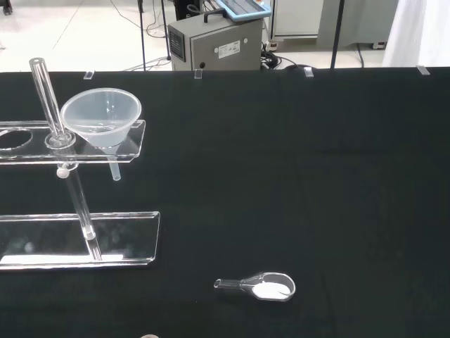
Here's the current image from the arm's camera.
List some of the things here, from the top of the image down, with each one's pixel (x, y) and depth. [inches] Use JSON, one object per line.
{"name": "gray metal control box", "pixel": [220, 44], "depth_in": 82.7}
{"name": "translucent plastic funnel", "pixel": [104, 117], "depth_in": 20.8}
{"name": "clear acrylic funnel stand", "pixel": [82, 239], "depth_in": 25.1}
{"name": "clear plastic scoop", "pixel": [278, 286], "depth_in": 22.3}

